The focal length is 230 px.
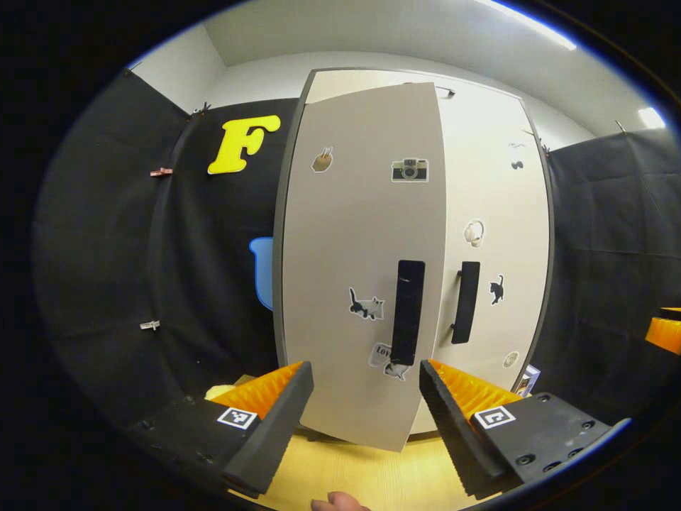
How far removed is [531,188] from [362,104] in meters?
0.330

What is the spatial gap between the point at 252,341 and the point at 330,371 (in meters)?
0.586

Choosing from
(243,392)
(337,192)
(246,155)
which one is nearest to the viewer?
(243,392)

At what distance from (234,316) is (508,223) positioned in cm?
89.8

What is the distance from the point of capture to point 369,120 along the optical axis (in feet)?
0.952

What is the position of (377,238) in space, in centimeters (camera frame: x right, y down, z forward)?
(4.6, -2.5, 28.6)

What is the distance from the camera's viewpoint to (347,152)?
30.7cm

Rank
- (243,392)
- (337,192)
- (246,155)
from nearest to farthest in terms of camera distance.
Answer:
1. (243,392)
2. (337,192)
3. (246,155)

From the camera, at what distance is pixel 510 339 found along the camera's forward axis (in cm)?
27.2

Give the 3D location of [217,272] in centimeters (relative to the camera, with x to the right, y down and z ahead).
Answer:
(-46.9, 6.9, 76.9)

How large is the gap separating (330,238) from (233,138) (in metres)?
0.808

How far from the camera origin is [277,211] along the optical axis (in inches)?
14.61

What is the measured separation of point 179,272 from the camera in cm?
74.7

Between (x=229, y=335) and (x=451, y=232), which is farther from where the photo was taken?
(x=229, y=335)

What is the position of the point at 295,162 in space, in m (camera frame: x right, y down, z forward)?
(-0.081, -0.180, 0.357)

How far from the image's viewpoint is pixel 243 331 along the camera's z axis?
0.783 metres

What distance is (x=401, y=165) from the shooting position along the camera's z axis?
0.266 meters

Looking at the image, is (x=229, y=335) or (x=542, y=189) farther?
(x=229, y=335)

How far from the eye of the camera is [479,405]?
6.6cm

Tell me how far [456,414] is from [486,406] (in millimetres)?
16

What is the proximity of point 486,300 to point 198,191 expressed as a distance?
98.1cm

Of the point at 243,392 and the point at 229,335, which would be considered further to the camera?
the point at 229,335

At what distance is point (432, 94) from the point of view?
0.774ft
